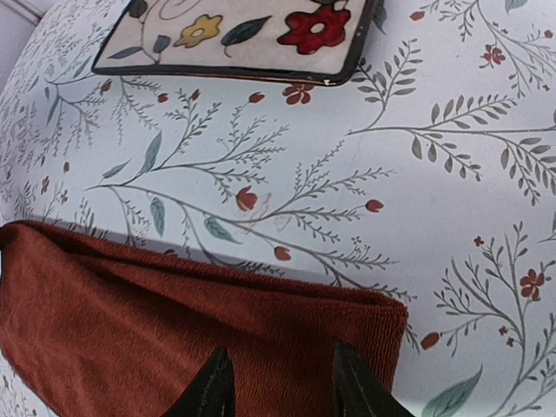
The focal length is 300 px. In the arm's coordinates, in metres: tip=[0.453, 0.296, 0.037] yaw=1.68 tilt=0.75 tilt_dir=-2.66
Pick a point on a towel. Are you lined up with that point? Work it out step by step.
Towel: at (110, 326)
Spot straight below the gripper: (297, 346)
Offset right in the picture: about -0.106 m
Offset up in the picture: about -0.001 m
Picture right, in the arm's axes = (cos(yaw), sin(yaw)) = (cos(1.68), sin(1.68)) = (-0.109, 0.994)
Picture up, in the arm's axes = (-sin(yaw), cos(yaw)) = (-0.994, -0.109)
Move = offset right * picture right + offset up * picture up = -0.106 * (-0.109, 0.994) + (-0.001) * (-0.994, -0.109) = (0.013, -0.105) m
Goal = tip + move = (0.453, 0.296) + (0.013, -0.105) = (0.466, 0.191) m
Length of the move = sqrt(0.013^2 + (-0.105)^2) = 0.106 m
Lined up (within 0.02 m)? 0.106 >= 0.02, so no
